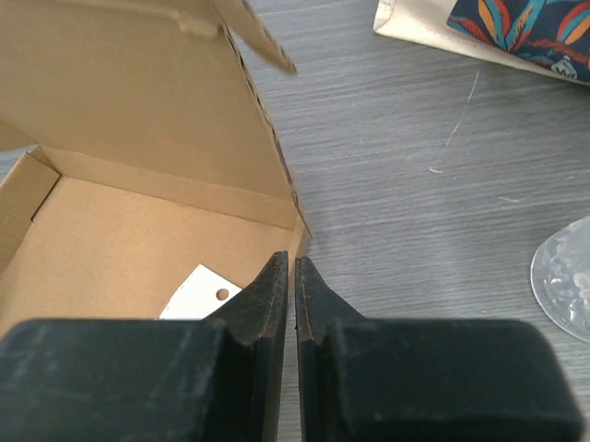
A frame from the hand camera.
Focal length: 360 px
- Is the cardboard at column 157, row 177 down or up from the lid, going by the image?
Options: up | down
- down
- Does the cardboard at column 157, row 177 have to shift right to be in line with the gripper, which stays put?
Options: No | Yes
- Yes
- If the gripper were moved 2 centimetres forward, would its fingertips pass beyond the lid?
Options: Yes | No
- No
- Left or right: which lateral move takes the gripper away from the lid?
Options: right | left
- right
- hey, quick one: if someone slid the lid over to the cardboard at column 157, row 177, would it be getting closer to the camera or farther from it?
Options: closer | farther
- farther
